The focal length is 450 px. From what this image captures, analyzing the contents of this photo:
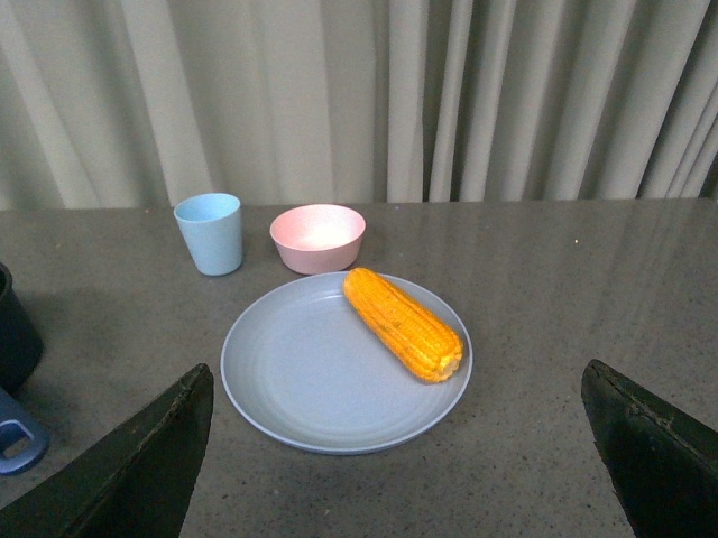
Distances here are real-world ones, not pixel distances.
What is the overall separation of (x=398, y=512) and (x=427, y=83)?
0.549m

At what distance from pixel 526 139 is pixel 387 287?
0.399m

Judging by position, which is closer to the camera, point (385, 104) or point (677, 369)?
point (677, 369)

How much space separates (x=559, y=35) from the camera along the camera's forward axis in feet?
1.970

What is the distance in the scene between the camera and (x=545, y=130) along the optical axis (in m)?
0.702

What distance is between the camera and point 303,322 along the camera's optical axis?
0.467m

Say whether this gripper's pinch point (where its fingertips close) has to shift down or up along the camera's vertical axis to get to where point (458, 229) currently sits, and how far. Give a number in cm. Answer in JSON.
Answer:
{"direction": "up", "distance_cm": 8.8}

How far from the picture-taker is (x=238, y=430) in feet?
1.189

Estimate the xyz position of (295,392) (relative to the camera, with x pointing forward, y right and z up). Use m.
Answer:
(0.390, -0.056, -0.104)

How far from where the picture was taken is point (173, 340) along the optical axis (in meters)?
0.456

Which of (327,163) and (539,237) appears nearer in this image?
(539,237)

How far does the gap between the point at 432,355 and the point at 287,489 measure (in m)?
0.153

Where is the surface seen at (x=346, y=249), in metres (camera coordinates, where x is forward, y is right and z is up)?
(0.536, -0.016, 0.030)

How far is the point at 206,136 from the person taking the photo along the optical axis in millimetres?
663

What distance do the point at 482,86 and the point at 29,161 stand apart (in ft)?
2.314

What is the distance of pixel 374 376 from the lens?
40.6 centimetres

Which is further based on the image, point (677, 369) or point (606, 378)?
point (677, 369)

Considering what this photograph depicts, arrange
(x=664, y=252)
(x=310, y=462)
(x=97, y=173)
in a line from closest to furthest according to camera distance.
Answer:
(x=310, y=462), (x=664, y=252), (x=97, y=173)

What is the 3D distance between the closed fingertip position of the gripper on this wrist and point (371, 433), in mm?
275

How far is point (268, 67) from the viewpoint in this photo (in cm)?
60.7

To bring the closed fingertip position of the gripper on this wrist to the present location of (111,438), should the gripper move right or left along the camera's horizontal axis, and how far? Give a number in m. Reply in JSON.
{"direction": "left", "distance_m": 0.049}

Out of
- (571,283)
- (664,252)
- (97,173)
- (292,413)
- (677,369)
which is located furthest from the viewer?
(97,173)

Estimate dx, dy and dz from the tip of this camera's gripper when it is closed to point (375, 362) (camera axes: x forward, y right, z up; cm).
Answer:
(31.9, 0.7, -6.0)

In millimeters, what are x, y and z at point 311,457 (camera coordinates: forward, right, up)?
(341, -37, -141)

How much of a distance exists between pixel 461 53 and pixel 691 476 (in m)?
0.624

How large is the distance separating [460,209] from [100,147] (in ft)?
1.836

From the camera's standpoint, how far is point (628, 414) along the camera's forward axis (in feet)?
0.274
